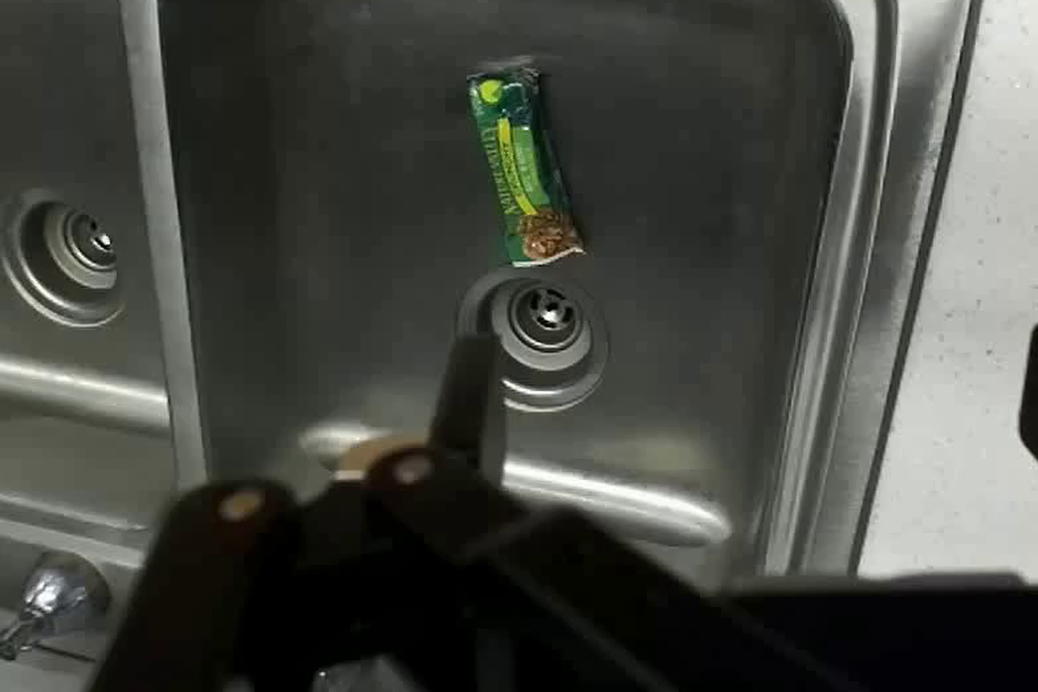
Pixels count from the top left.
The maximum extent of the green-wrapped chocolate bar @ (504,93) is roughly 129 mm.
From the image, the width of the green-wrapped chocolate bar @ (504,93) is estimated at 40 mm.
